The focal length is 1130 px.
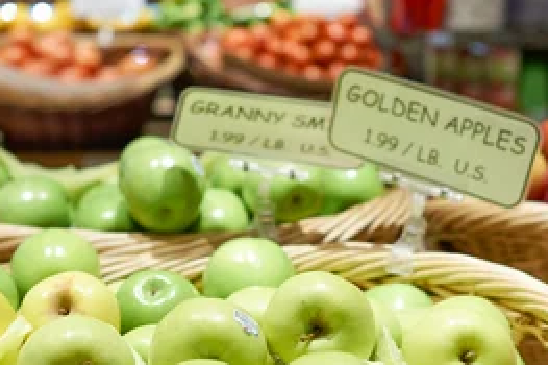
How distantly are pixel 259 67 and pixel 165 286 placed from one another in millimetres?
2064

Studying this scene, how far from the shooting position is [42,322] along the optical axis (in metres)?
1.10

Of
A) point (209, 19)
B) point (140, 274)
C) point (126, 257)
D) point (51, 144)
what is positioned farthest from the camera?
point (209, 19)

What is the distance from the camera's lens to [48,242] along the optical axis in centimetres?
135

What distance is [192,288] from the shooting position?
1259 millimetres

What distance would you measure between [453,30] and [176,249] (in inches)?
96.4

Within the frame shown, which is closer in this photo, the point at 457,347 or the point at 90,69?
the point at 457,347

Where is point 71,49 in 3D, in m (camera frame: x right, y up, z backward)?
(-0.61, 0.40, -3.43)

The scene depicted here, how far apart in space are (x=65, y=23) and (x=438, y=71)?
1321 mm

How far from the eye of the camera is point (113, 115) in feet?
10.1

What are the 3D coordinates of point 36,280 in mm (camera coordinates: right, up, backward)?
(-283, -117, -1339)

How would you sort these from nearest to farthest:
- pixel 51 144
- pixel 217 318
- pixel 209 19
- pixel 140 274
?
1. pixel 217 318
2. pixel 140 274
3. pixel 51 144
4. pixel 209 19

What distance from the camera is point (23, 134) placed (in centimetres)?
313

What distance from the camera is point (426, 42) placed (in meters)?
3.80

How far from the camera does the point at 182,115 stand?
1.56m

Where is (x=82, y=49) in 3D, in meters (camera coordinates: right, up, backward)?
(-0.58, 0.40, -3.43)

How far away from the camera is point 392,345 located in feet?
3.43

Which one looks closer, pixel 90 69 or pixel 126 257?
pixel 126 257

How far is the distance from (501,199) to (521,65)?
281 centimetres

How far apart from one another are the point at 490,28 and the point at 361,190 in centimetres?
223

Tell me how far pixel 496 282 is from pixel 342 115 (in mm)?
290

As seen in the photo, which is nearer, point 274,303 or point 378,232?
point 274,303

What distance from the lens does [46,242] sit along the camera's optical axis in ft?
4.45
